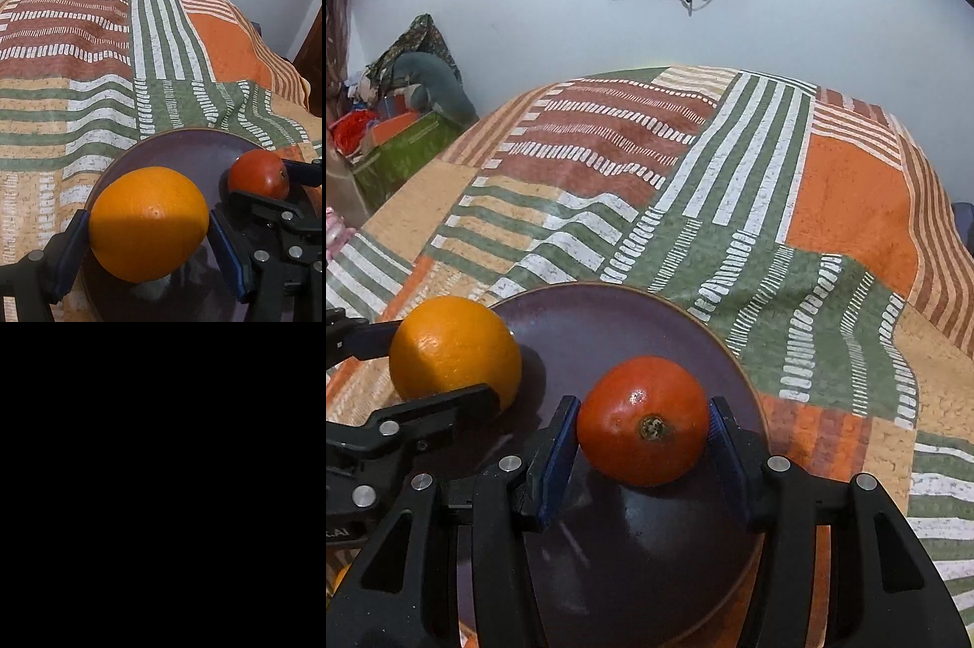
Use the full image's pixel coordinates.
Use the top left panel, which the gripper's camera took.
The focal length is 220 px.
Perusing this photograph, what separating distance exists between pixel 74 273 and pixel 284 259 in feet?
0.318

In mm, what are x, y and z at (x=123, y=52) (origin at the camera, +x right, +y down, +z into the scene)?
(-47, -139, 247)

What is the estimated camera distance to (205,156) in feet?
0.587

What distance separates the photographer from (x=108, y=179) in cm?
15.1

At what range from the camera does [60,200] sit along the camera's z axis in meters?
0.148

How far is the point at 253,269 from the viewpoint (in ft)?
0.234

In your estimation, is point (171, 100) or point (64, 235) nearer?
point (64, 235)

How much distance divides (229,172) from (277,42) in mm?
2040

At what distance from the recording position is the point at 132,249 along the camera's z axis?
0.287 ft

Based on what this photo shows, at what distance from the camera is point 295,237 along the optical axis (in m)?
0.093

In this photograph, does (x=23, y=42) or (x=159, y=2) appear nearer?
(x=23, y=42)

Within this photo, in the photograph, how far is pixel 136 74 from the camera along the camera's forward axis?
23.9cm

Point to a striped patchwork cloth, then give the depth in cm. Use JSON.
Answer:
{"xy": [44, 107], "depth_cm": 17.9}

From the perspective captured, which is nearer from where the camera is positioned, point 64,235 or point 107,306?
point 64,235

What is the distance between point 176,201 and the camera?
9.6cm

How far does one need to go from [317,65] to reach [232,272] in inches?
85.65

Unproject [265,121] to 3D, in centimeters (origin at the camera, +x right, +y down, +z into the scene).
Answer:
(13.4, -5.1, 25.1)

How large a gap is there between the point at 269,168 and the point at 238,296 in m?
0.099

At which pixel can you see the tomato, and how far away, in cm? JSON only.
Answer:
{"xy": [259, 177], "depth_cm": 13.9}
